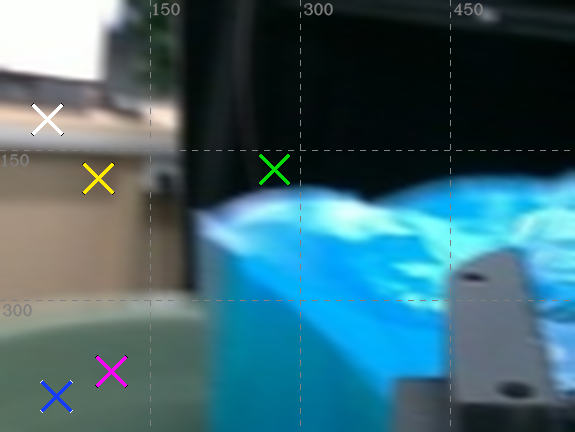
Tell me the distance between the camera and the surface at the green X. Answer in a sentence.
The camera is separated from the surface at the green X by 1.72 m.

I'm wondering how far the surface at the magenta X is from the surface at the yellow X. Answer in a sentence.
As the crow flies, the surface at the yellow X to the surface at the magenta X is 1.78 m.

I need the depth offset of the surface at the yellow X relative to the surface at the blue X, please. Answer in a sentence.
Compared with the surface at the blue X, the surface at the yellow X is farther from the lens by 1.76 m.

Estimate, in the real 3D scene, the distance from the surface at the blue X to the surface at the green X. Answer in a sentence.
The surface at the green X lies at a distance from the surface at the blue X of about 1.43 m.

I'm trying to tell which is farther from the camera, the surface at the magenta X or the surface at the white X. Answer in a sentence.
Between the surface at the magenta X and the surface at the white X, the more distant from the lens is the surface at the white X.

